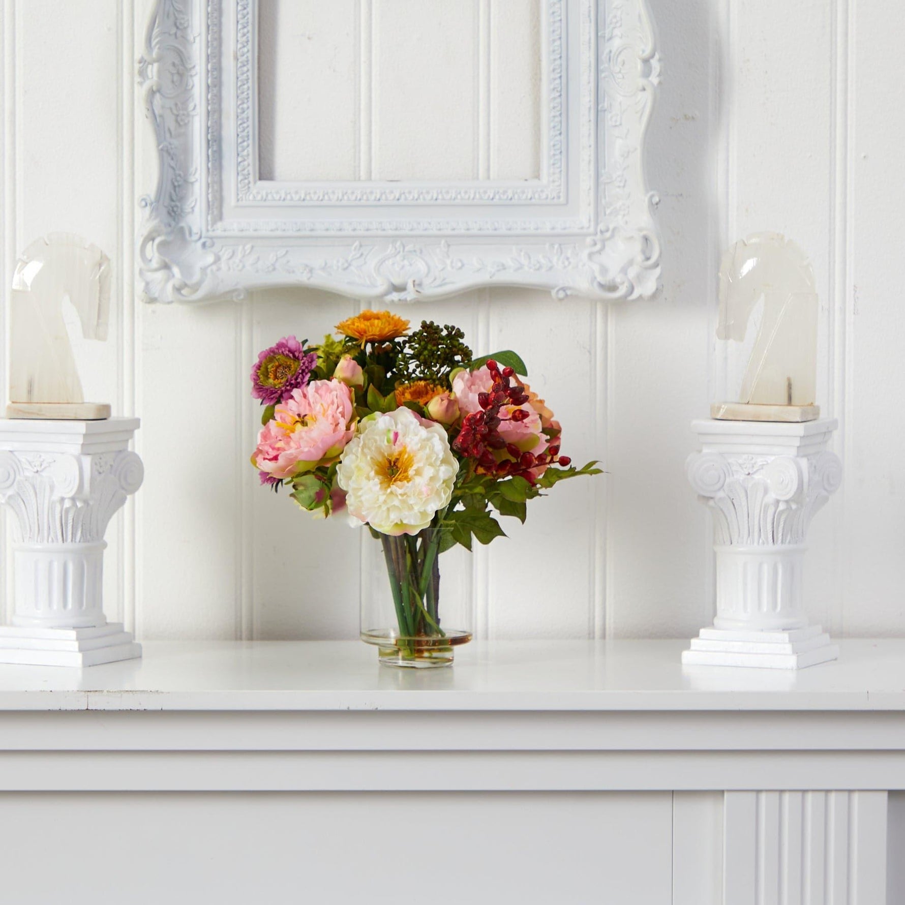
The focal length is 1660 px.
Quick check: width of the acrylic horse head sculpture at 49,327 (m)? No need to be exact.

0.1 m.

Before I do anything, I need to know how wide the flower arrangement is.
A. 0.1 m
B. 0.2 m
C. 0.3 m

C

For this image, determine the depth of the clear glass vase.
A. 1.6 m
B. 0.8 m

A

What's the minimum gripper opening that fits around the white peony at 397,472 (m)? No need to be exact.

0.1 m.

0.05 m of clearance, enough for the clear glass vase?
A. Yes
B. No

B

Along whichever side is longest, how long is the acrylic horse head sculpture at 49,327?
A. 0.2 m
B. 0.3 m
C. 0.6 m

A

